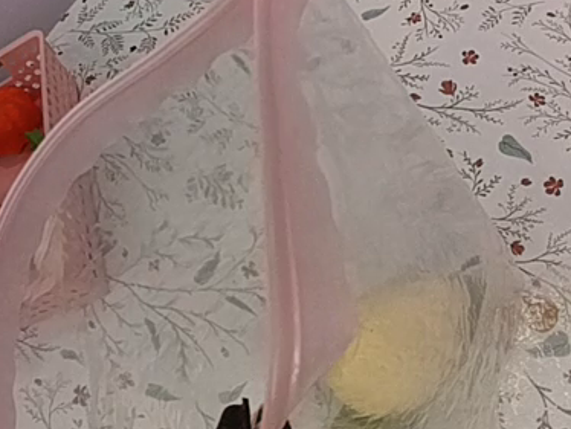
the surface at <176, 5> distance to camera: 560 mm
the surface at <547, 324>/the surface at <170, 254> farther from lens: the surface at <170, 254>
the surface at <489, 96> depth value: 421 mm
